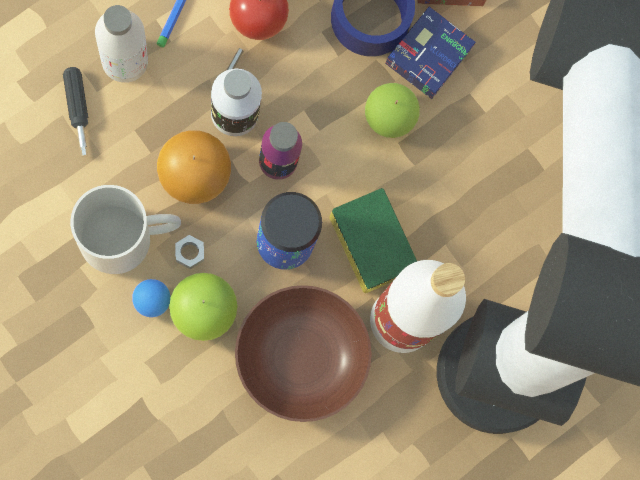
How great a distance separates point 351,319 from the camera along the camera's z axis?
5.022 ft

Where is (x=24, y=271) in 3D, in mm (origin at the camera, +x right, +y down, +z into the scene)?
(-335, 36, 1540)

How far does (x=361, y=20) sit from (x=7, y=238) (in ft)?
1.607

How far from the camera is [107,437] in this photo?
151.3 cm

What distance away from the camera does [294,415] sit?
1.504 metres

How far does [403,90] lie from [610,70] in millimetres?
387

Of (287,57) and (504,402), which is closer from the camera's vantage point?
(504,402)

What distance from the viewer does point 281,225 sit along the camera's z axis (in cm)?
145.0

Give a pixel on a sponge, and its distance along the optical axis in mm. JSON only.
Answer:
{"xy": [372, 239], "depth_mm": 1539}

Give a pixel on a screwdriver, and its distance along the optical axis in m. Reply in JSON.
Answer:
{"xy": [76, 104], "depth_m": 1.560}

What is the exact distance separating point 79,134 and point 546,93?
556mm

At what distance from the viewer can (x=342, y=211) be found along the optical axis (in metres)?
1.542

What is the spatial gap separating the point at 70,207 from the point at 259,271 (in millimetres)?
229

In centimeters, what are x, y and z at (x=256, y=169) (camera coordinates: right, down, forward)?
(-7.4, -8.2, 158.5)

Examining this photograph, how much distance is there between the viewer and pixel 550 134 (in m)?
1.623

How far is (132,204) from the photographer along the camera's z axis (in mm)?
1512

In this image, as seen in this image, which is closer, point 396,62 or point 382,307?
point 382,307

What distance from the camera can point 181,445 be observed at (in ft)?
4.981

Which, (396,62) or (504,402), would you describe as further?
(396,62)
